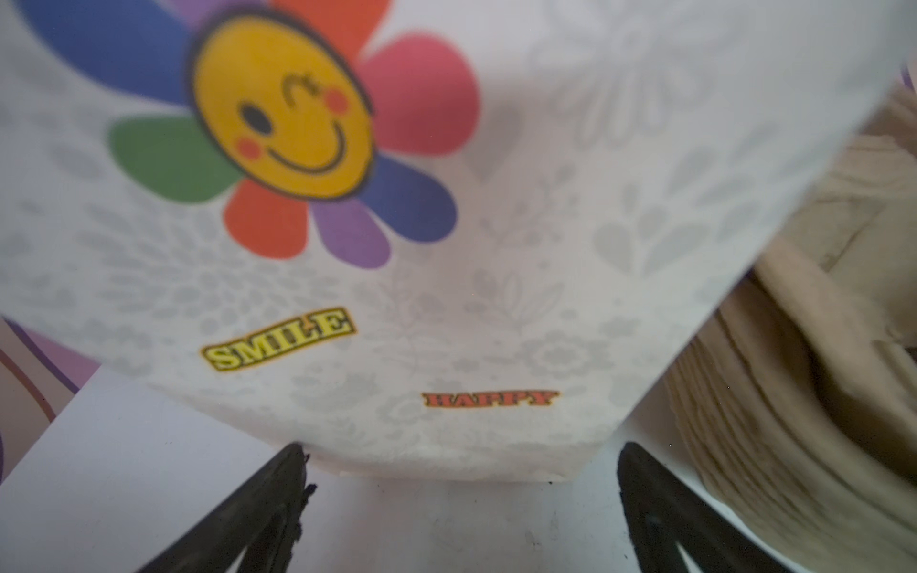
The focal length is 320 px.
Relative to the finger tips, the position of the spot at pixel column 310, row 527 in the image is lower.
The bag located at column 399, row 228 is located 76 mm from the end effector's fingertips.
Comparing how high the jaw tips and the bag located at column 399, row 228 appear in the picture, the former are lower.
